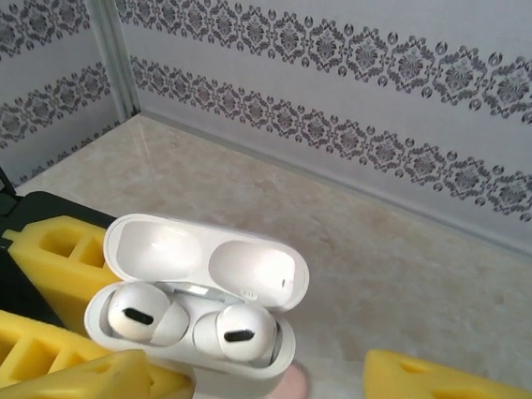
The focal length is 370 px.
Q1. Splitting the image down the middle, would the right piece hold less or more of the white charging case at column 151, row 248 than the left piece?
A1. less

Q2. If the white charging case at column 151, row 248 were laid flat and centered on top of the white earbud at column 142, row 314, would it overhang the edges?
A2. yes

